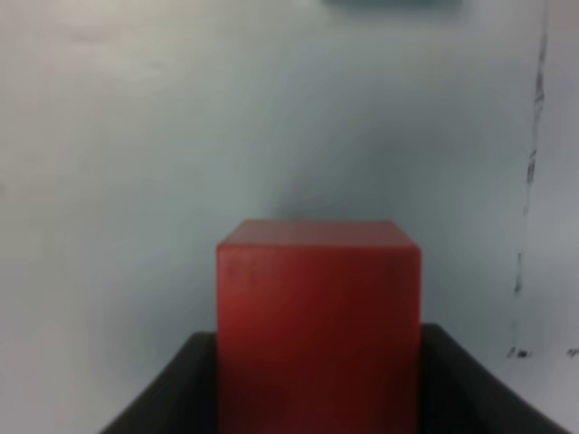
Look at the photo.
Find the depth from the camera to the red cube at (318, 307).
Estimated at 0.108 m.

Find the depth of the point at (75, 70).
Estimated at 0.164 m.

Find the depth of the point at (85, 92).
Estimated at 0.165 m.

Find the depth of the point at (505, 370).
Estimated at 0.103 m.

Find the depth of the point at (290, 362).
Estimated at 0.108 m.

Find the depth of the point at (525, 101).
Estimated at 0.185 m.

